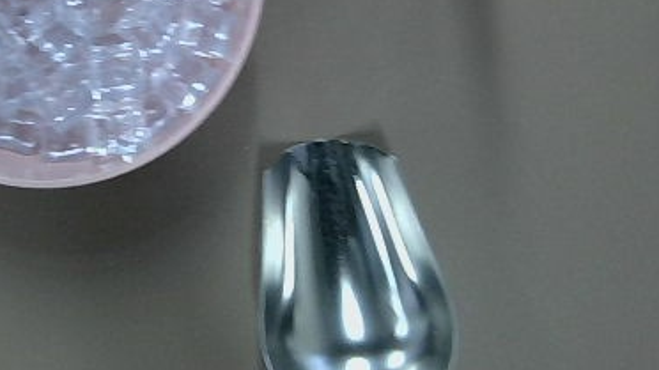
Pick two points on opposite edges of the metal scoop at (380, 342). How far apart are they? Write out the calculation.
Actual span ≈ 10.0 cm
Endpoints: (261, 342), (452, 342)
Span in pixels = 452 − 261 = 191 px
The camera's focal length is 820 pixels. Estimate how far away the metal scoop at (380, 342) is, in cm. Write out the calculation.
Distance from the camera = focal length × actual span ÷ span in pixels = 820 × 10.0 ÷ 191 = 42.9 cm
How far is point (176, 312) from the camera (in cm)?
46.2
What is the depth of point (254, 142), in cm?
46.1
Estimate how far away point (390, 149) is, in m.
0.455
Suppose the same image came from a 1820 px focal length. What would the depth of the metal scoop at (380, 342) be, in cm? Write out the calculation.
Distance from the camera = focal length × actual span ÷ span in pixels = 1820 × 10.0 ÷ 191 = 95.3 cm
